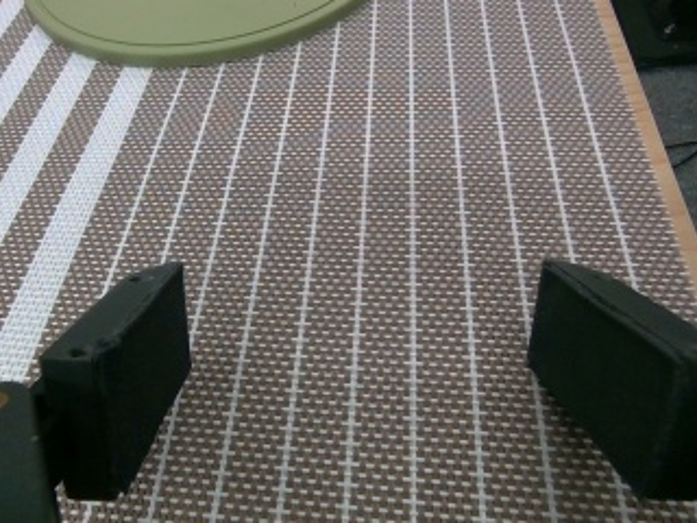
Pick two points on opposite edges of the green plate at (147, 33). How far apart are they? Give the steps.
Actual size ≈ 10.0 cm
Opposite edges: (46, 32), (314, 32)
Size in pixels = 314 − 46 = 268 px
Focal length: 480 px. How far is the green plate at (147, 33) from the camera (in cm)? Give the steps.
Depth = focal length × actual size ÷ size in pixels = 480 × 10.0 ÷ 268 = 17.9 cm
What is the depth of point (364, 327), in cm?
11.0
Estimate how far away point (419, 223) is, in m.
0.124
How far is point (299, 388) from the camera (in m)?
0.104
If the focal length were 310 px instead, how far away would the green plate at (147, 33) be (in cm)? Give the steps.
Depth = focal length × actual size ÷ size in pixels = 310 × 10.0 ÷ 268 = 11.6 cm
